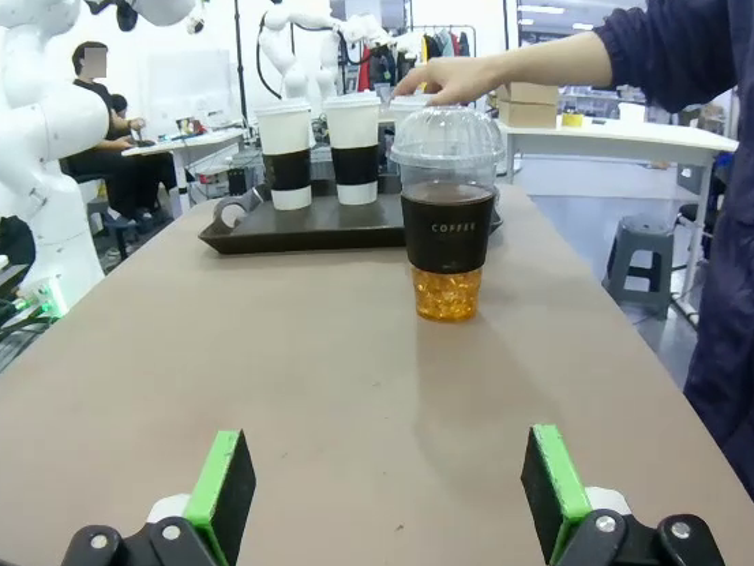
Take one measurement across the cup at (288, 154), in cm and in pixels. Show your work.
Physical size ~ 7.1 cm
Endpoints: (264, 159), (310, 151)
Apparent size = sqrt((310 - 264)**2 + (159 - 151)**2) = 47 px
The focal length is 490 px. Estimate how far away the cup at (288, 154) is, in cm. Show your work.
Depth = focal length * physical size / apparent size = 490 * 7.1 / 47 = 74.0 cm
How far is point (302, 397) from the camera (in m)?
0.342
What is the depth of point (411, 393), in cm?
34.1
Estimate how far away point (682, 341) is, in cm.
193.1
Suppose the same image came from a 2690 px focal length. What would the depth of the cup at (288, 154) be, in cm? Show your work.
Depth = focal length * physical size / apparent size = 2690 * 7.1 / 47 = 406.4 cm
